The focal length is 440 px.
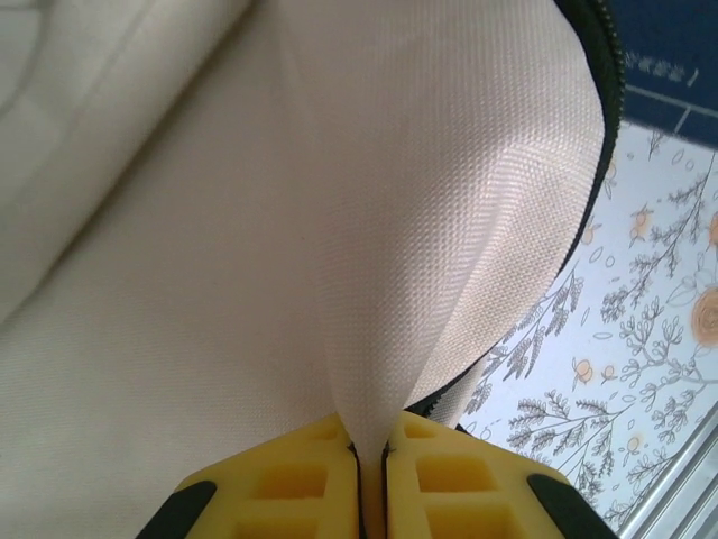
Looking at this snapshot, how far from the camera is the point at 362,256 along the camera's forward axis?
2.95 inches

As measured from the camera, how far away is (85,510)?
0.548 ft

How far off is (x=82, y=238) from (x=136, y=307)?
0.03 metres

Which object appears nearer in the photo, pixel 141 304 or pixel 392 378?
pixel 392 378

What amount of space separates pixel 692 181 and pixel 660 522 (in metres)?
0.22

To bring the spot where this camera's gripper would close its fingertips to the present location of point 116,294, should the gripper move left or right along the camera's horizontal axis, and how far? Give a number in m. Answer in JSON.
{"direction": "left", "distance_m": 0.094}

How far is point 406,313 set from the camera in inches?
2.81

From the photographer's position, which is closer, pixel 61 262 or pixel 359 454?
pixel 359 454

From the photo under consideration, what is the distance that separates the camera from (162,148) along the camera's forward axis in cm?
16.0

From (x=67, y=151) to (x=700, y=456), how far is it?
0.39m

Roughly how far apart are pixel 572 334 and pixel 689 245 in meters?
0.10

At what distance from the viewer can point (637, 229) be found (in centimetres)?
24.5

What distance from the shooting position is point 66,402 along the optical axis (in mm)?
163

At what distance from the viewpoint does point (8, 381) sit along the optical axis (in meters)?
0.16

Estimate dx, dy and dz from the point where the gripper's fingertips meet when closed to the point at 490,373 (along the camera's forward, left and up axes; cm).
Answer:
(12.9, -6.3, -1.8)

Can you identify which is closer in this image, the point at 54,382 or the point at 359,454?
the point at 359,454

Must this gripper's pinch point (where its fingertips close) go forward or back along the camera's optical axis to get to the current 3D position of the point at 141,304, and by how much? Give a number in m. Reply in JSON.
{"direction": "forward", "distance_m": 0.067}

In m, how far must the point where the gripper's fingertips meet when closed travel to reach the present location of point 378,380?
0.03

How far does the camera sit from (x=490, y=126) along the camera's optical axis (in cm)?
7.1

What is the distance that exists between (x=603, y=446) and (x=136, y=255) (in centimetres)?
26.8

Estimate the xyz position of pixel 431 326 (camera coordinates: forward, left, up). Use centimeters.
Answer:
(7.4, -1.2, -0.9)

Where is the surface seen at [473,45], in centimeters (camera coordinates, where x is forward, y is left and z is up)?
(7.6, -1.9, 3.9)

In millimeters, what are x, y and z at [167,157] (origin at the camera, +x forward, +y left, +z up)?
(160, 72, 41)

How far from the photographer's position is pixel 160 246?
159 millimetres

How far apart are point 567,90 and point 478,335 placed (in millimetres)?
47
